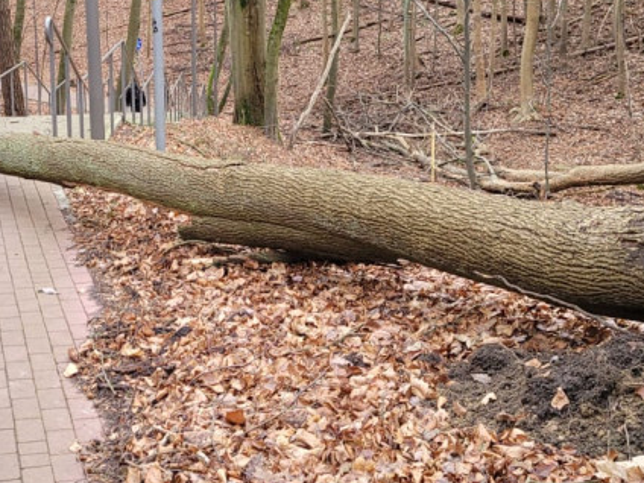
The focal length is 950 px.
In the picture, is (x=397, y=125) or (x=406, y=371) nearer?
(x=406, y=371)

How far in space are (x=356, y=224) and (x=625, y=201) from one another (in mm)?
6341

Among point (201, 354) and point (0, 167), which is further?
point (0, 167)

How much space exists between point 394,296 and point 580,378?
2.02m

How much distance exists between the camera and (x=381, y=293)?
6567 millimetres

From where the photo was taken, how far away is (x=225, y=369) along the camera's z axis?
18.0ft

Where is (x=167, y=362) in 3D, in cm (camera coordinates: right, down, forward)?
(-93, 72, 569)

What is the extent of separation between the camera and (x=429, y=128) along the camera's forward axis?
15253 mm

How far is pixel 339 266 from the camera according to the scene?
23.4 ft

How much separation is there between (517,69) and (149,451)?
54.4 ft

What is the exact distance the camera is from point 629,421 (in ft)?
13.9

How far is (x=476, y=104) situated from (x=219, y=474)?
1451 centimetres

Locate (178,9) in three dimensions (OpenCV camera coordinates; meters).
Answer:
(-4.33, -6.99, 28.07)

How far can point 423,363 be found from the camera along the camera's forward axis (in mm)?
5292

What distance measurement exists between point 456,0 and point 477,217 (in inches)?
669

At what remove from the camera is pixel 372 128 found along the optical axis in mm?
16475

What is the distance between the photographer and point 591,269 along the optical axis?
16.7 ft

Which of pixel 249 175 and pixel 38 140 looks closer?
pixel 249 175

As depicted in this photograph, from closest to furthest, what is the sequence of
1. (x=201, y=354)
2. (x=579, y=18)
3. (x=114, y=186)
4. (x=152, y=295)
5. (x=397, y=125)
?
(x=201, y=354) < (x=152, y=295) < (x=114, y=186) < (x=397, y=125) < (x=579, y=18)

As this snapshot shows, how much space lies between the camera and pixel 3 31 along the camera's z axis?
15163mm

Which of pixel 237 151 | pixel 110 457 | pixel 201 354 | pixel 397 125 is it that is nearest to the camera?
pixel 110 457

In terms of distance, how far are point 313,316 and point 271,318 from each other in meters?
0.27

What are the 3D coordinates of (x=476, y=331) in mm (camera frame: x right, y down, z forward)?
(866, 508, 5671)
